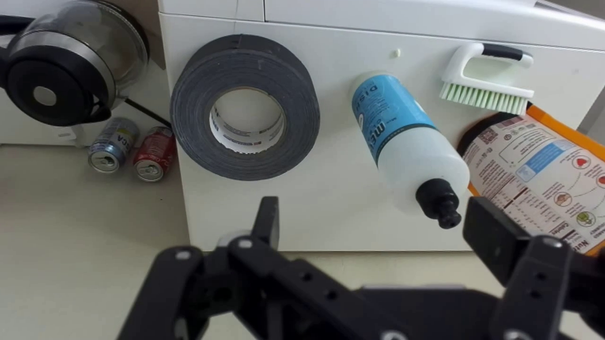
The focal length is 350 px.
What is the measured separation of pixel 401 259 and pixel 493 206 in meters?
0.47

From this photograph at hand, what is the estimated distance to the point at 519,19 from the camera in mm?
371

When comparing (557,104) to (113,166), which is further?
(113,166)

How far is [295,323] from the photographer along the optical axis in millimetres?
101

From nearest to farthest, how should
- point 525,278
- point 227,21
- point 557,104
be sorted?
point 525,278 → point 227,21 → point 557,104

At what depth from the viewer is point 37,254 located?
0.54m

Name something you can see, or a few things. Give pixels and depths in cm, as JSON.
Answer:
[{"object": "orange-edged bag", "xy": [534, 165], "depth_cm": 37.4}, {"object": "white brush", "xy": [491, 78], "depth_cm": 39.9}, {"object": "bottle", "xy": [409, 134], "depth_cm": 27.5}, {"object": "black tape roll", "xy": [246, 109], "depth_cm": 40.1}]

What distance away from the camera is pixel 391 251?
23.49 inches

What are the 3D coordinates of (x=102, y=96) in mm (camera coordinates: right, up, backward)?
(-284, 105, -486)

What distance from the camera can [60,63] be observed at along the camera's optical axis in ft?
1.45

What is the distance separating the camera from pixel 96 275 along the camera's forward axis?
0.52m

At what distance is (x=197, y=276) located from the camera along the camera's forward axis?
10.3 cm

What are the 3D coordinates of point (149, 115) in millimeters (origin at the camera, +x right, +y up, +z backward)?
(-319, 115, -711)

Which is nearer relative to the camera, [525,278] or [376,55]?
[525,278]

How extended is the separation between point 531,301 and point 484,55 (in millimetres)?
357

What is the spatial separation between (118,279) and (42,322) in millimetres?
98

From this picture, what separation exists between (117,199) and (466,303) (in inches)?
26.50

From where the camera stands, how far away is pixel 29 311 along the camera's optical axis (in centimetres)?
47.2
